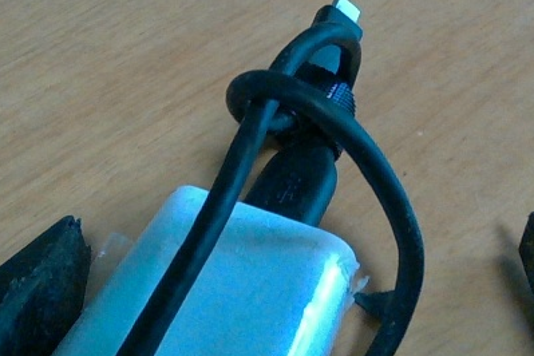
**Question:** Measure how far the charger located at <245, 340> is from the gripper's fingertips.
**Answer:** about 2.6 centimetres

